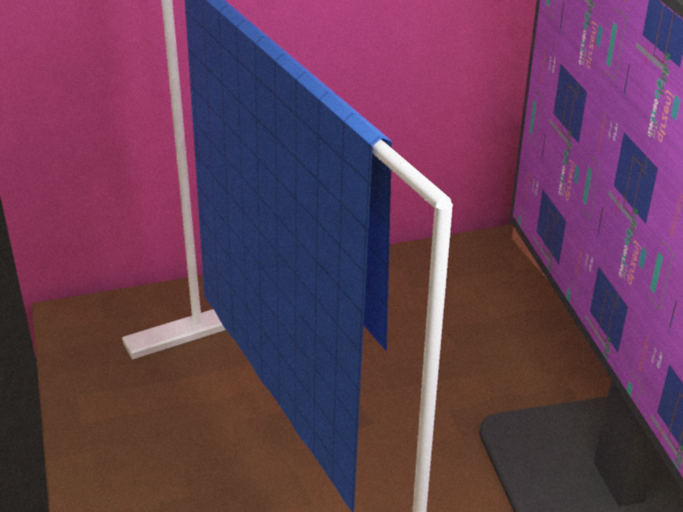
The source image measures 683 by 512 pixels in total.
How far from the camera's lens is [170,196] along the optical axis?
3.771 feet

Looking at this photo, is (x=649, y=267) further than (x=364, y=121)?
Yes

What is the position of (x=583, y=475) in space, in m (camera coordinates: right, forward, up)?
(0.223, 0.933, -0.202)

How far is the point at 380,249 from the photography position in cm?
66.3

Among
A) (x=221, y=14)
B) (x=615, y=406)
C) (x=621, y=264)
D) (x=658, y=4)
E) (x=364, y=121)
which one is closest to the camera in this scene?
(x=364, y=121)

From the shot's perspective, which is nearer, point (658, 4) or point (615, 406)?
point (658, 4)

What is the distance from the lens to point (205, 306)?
1.15 m

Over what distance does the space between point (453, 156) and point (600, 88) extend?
0.42 meters

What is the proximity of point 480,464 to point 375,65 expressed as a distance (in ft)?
1.49

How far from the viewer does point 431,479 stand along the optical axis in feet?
3.09

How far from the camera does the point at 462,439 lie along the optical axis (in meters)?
0.98

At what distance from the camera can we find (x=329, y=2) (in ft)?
3.52

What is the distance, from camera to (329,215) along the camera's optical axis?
2.231ft

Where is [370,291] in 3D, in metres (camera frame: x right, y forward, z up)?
(0.020, 0.697, -0.024)

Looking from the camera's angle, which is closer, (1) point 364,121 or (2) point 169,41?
(1) point 364,121

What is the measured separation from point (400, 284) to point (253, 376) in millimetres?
228

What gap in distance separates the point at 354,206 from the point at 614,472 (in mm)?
417

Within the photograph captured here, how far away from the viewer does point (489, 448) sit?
0.96m

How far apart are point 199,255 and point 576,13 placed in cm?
55.0

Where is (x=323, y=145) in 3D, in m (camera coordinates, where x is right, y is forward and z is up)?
(-0.011, 0.660, 0.072)

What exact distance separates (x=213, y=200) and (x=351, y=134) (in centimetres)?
30.2

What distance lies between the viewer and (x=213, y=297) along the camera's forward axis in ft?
3.21

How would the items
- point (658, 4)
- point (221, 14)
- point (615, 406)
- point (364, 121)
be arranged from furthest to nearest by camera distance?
point (615, 406) > point (221, 14) > point (658, 4) > point (364, 121)
